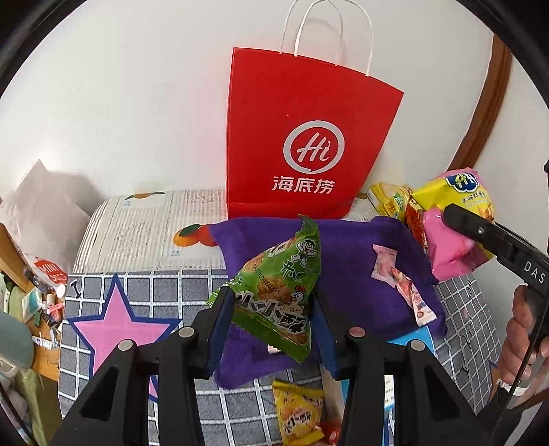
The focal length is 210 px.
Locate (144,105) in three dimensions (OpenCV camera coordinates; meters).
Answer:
(-0.207, -0.217, 0.248)

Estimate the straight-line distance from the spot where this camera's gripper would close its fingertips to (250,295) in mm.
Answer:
18

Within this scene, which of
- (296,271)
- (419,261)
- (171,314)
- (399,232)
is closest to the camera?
(296,271)

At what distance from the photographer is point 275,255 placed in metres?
0.116

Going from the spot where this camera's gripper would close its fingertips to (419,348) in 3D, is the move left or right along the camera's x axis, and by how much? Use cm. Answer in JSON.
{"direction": "right", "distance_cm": 5.8}

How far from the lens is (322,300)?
103mm

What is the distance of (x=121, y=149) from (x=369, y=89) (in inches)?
16.06

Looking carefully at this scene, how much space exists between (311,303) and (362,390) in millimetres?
65

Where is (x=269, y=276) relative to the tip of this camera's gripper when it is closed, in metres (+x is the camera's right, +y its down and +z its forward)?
(0.000, -0.014, -0.017)

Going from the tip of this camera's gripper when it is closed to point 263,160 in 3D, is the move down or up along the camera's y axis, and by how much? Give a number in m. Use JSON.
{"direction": "up", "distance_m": 0.137}

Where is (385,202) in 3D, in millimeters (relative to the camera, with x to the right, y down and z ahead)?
(253, -80, 417)

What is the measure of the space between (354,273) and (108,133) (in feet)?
1.617

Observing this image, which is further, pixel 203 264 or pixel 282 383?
pixel 203 264

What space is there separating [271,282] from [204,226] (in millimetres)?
263

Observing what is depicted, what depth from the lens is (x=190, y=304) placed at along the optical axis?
25.4 cm

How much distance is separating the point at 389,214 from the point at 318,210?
181mm

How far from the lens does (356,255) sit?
13.34 inches

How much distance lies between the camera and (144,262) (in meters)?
0.281

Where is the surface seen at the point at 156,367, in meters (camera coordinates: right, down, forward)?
(-0.044, 0.049, 0.061)

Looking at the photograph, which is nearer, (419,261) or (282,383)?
(282,383)

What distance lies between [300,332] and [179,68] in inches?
14.32

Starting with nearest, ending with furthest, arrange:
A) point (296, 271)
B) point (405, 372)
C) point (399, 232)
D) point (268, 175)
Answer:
1. point (405, 372)
2. point (296, 271)
3. point (268, 175)
4. point (399, 232)

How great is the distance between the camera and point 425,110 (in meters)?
0.329

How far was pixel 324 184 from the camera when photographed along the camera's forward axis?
30.9 cm

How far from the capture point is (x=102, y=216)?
316 millimetres

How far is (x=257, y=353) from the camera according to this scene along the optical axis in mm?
203

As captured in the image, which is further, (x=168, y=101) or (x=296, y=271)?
(x=168, y=101)
